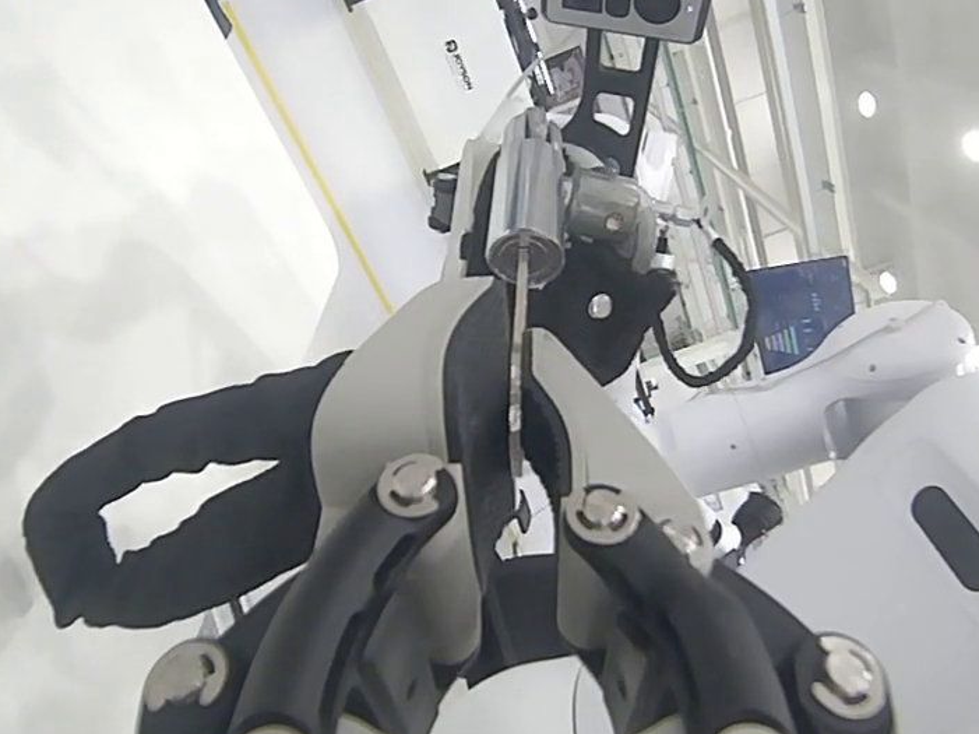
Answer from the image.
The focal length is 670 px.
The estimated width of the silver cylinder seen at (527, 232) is 1.8cm.
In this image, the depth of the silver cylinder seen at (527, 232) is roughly 16.3cm.
